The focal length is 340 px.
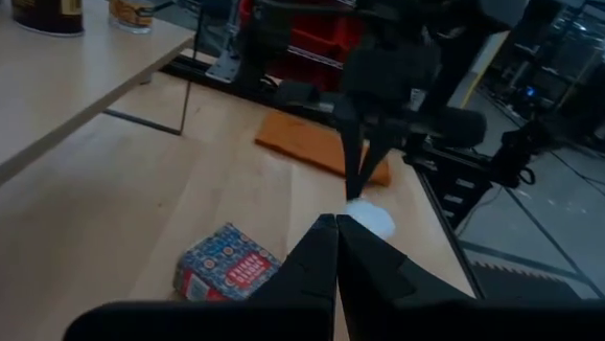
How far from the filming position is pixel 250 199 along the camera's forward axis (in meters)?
0.42

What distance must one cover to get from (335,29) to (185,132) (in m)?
1.61

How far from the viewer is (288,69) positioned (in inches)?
72.99

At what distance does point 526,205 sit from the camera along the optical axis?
261.6cm

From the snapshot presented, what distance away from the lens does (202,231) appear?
353 millimetres

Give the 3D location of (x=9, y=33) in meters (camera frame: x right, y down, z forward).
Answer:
(-0.221, -0.103, 0.255)

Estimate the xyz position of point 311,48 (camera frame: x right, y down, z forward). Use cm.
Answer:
(5.0, -64.6, 179.6)

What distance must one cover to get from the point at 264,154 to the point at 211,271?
27.6 cm

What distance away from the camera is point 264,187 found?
45.0cm

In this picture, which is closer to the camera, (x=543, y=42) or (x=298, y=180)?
(x=298, y=180)

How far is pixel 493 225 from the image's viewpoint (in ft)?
7.19

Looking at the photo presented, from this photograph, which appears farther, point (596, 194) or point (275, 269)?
point (596, 194)

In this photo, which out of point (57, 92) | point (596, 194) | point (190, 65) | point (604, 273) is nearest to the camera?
point (57, 92)

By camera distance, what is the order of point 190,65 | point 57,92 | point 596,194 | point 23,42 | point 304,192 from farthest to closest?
point 596,194 > point 190,65 > point 304,192 > point 23,42 > point 57,92

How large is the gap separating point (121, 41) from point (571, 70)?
4920 mm

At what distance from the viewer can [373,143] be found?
29.7 cm

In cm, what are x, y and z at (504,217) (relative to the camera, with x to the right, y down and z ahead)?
(141.0, 32.6, 233.6)

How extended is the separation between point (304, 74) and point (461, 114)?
1.67m

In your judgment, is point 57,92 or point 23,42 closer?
point 57,92

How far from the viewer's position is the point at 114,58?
0.28 metres

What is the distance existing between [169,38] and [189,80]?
0.920 ft

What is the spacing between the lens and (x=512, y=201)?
8.532 feet

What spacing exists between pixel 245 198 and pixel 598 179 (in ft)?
15.22
